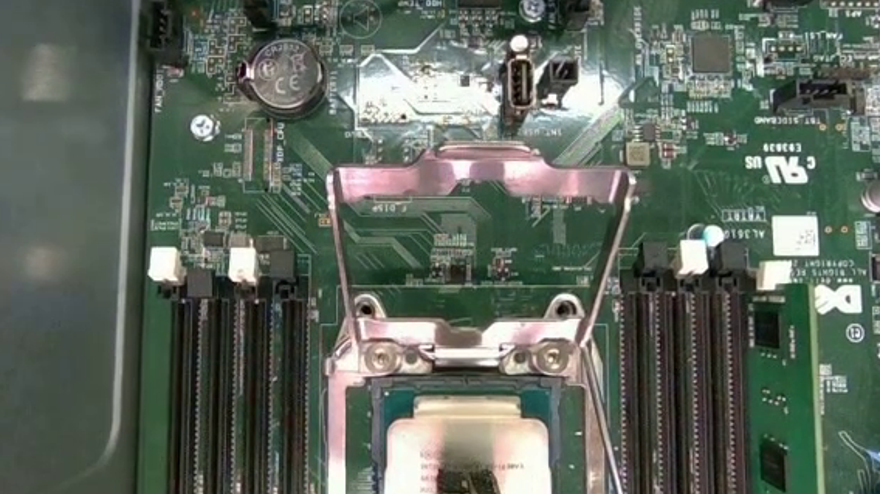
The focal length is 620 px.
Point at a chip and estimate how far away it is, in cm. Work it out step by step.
Pixel: (708, 47)
Edge pixels: (691, 53), (732, 53)
Apparent size = 732 - 691 = 41 px
Real size: about 1.2 cm
Depth = focal length * real size / apparent size = 620 * 1.2 / 41 = 18.1 cm
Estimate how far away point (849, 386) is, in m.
0.170
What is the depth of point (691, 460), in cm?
16.5
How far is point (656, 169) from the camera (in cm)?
17.5
